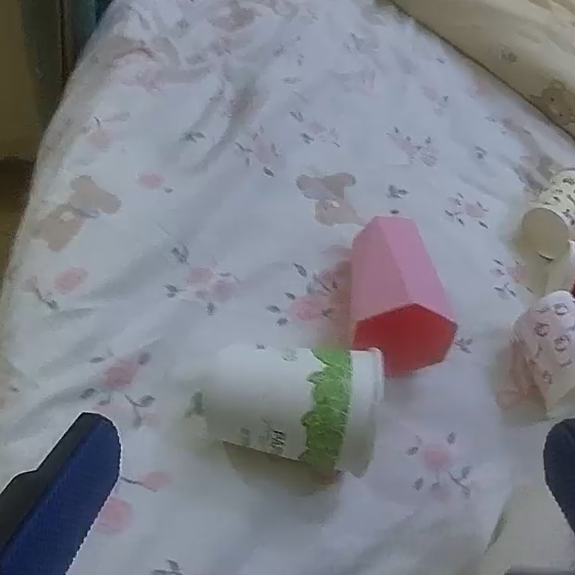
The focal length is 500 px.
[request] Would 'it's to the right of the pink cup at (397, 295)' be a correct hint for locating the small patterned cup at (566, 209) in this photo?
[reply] Yes
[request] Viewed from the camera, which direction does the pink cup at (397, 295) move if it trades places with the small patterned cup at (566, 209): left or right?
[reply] Right
